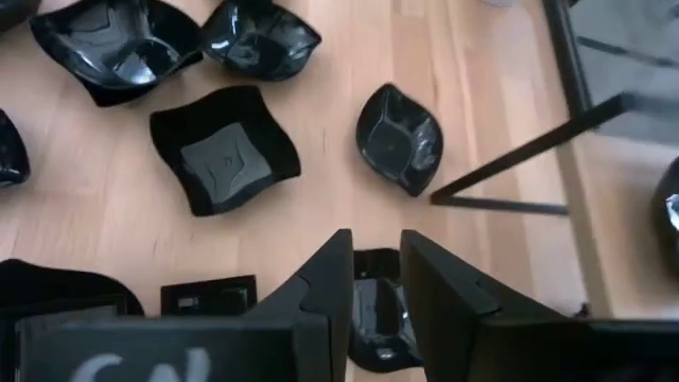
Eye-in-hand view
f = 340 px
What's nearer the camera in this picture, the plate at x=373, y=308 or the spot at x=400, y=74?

the plate at x=373, y=308

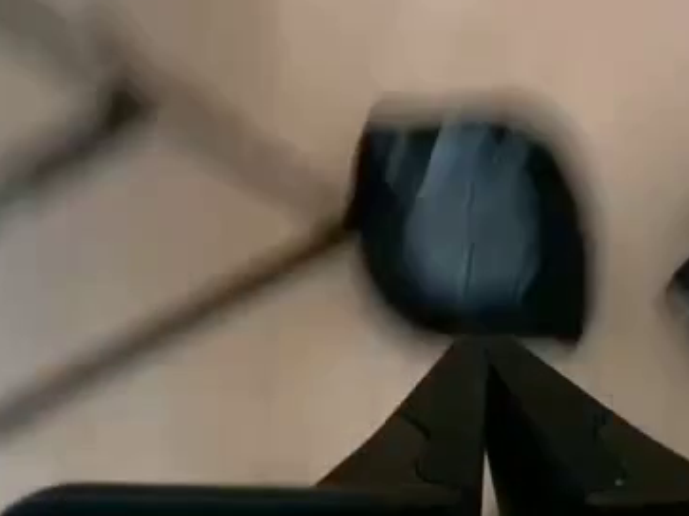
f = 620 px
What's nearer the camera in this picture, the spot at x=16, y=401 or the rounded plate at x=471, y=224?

the rounded plate at x=471, y=224

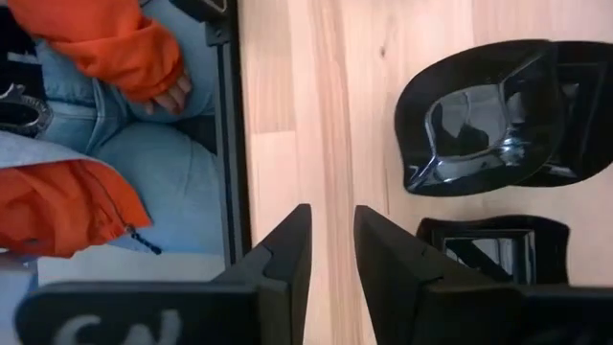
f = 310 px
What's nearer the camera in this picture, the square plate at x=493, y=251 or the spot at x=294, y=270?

the spot at x=294, y=270

